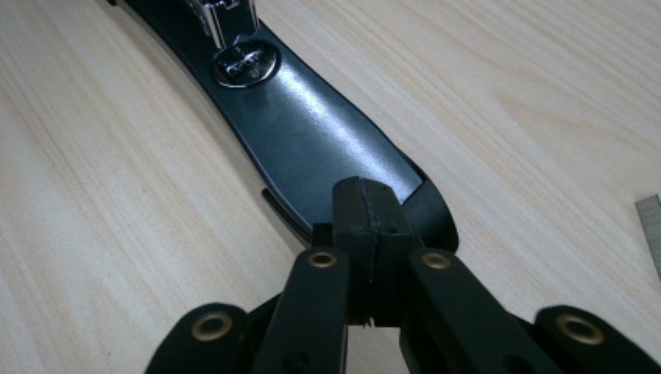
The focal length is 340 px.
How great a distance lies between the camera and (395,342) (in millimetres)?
113

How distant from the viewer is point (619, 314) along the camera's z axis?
119mm

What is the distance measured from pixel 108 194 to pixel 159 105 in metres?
0.043

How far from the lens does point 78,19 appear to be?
6.49 inches

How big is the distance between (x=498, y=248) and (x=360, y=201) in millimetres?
71

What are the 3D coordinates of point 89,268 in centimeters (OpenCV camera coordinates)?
(-8.5, 2.9, 12.0)

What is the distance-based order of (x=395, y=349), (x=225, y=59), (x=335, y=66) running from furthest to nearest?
(x=335, y=66) → (x=225, y=59) → (x=395, y=349)

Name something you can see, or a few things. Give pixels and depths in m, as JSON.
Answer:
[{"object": "grey strip", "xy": [652, 229], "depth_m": 0.128}, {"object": "metal fitting", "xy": [312, 147], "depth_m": 0.123}]

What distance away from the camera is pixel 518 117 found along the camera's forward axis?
151mm

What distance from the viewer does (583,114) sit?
15.3cm

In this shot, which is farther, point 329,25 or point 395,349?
point 329,25

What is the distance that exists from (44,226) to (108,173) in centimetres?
2.8

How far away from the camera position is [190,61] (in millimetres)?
138

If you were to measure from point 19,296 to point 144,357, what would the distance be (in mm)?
50

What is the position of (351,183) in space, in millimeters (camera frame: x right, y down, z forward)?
(6, -1, 100)

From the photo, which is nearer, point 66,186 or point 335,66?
point 66,186

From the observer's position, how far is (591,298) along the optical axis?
0.397ft

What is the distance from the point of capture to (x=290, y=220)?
4.71 inches
